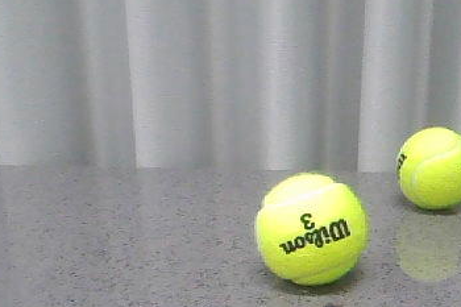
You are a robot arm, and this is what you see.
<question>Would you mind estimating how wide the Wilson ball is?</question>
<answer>About 66 millimeters</answer>
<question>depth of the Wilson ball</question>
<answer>About 364 millimeters</answer>
